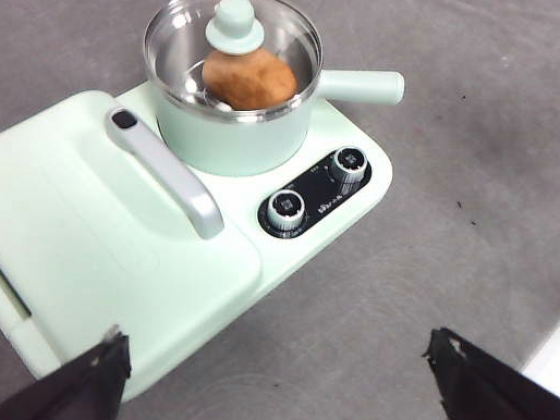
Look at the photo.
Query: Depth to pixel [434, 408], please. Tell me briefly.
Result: Depth: 440mm.
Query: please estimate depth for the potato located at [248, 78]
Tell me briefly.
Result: Its depth is about 436mm.
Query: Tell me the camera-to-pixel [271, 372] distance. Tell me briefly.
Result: Estimated at 444mm.
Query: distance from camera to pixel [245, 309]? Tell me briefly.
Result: It's 434mm away.
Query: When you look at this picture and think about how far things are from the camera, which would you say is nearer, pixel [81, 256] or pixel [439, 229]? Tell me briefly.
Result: It looks like pixel [81, 256] is nearer.
